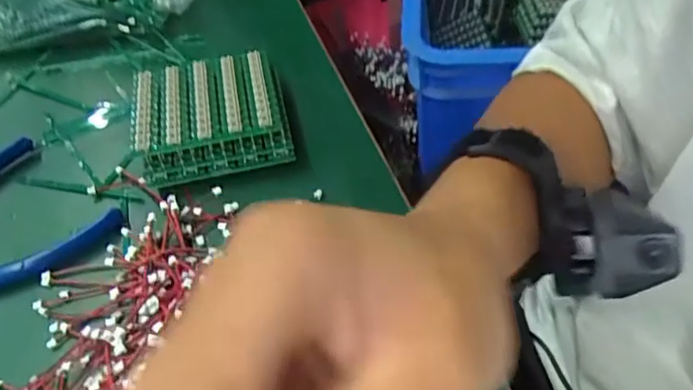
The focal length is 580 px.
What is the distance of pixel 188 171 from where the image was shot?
0.341 metres

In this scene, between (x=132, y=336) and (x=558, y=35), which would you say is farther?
(x=558, y=35)

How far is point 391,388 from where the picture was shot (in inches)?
4.82

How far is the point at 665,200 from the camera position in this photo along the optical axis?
286mm

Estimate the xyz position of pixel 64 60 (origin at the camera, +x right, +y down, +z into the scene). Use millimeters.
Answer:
(-223, -107, 456)

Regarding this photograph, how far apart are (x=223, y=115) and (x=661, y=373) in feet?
0.949

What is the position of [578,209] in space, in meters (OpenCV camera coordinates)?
(0.090, 0.006, 0.223)

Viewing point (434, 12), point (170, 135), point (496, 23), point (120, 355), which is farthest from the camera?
point (434, 12)

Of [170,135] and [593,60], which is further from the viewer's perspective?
[170,135]

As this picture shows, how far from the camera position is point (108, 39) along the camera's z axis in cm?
46.3

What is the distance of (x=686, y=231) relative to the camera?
281mm

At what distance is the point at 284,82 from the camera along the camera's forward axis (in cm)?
38.8

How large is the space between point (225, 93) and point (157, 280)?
0.407ft

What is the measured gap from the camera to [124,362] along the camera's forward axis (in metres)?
0.258

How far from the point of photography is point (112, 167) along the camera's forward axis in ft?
1.186

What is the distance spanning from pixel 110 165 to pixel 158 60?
0.342ft

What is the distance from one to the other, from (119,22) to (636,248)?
408mm

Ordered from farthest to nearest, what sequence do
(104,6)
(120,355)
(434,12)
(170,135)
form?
(434,12), (104,6), (170,135), (120,355)

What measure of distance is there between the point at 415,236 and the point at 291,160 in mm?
211

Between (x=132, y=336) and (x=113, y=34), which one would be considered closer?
(x=132, y=336)

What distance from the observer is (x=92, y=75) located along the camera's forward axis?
17.09 inches

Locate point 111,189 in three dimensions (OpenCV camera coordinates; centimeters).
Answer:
(-14.2, -0.4, 34.8)

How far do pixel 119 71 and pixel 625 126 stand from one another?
34.3cm
